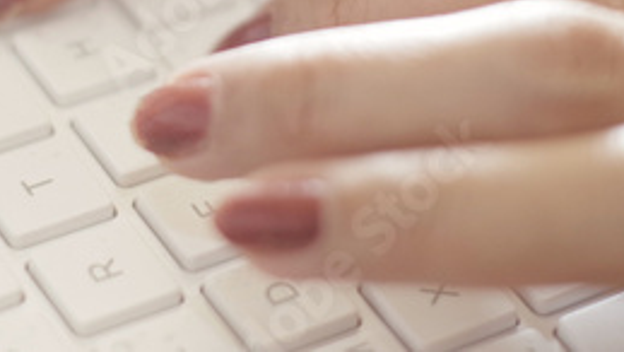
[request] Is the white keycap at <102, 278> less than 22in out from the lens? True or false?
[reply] True.
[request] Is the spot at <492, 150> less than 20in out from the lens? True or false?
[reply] True.
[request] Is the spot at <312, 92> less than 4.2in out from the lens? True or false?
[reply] False.
